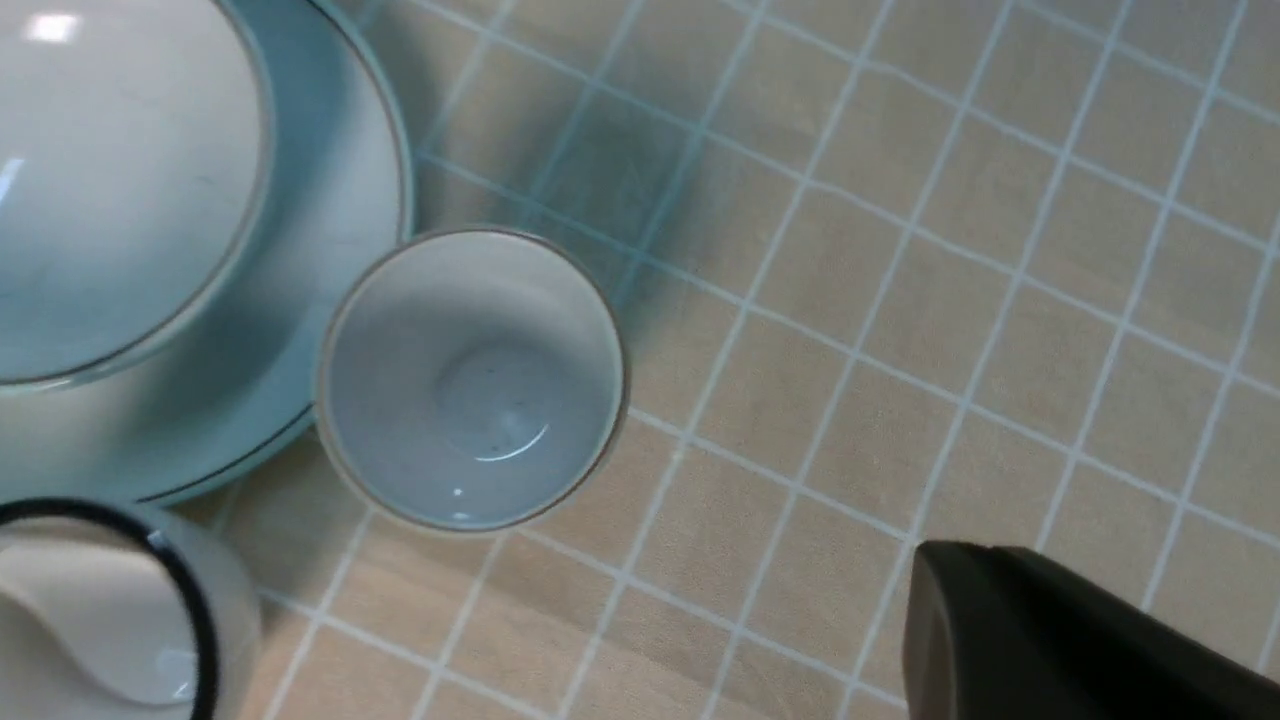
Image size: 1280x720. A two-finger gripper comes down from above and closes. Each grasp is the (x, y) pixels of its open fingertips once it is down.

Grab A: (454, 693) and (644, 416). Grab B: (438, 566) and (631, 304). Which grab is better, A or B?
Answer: B

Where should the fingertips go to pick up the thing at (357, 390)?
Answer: [[324, 460], [602, 280]]

